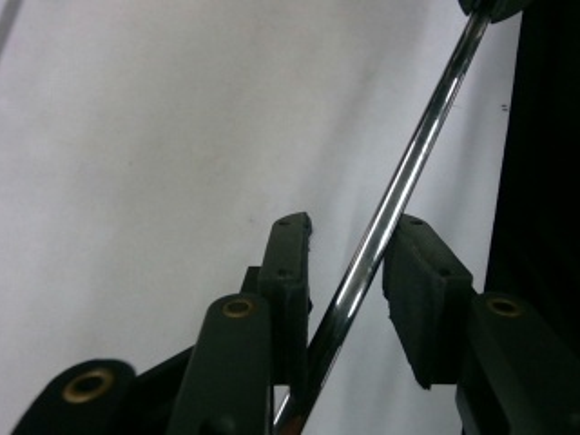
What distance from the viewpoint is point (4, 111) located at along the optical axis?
0.585ft

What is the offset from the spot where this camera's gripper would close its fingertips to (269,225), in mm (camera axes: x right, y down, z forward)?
(-25, -4, 38)

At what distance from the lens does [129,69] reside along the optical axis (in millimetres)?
174

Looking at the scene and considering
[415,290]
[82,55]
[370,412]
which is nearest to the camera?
[415,290]

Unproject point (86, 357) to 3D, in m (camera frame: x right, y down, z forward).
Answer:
(-0.076, 0.052, 0.151)

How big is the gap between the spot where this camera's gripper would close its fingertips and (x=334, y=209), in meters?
0.04

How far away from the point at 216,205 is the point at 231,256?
0.069ft

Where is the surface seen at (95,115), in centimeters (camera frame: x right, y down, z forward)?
(-8.2, -4.4, 17.2)

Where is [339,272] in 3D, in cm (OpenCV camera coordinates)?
(1.8, 2.0, 14.4)

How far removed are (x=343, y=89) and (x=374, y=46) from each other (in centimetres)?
2.3

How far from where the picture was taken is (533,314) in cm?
6.6

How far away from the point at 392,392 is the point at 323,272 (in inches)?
1.87

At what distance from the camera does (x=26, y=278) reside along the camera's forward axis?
0.527 ft

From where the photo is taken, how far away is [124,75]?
17.4cm

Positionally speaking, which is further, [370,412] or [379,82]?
[379,82]

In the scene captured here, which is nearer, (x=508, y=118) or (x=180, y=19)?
(x=508, y=118)

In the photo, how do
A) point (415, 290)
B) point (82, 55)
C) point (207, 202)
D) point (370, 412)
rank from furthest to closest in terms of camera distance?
point (82, 55) → point (207, 202) → point (370, 412) → point (415, 290)

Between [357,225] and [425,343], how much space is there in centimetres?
7.3

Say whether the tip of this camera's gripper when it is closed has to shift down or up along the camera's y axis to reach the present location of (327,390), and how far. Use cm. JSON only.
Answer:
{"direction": "down", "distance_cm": 5.3}

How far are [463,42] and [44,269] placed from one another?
0.544 ft

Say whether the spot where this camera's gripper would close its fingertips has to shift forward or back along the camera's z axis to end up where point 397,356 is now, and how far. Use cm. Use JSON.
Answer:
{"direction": "forward", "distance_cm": 2.3}

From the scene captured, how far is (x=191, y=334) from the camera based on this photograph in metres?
0.15

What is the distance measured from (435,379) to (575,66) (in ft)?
0.61

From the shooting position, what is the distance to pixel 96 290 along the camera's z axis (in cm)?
15.6

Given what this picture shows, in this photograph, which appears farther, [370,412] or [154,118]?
[154,118]

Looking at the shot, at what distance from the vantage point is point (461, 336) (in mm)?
73

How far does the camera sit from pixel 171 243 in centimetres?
15.5
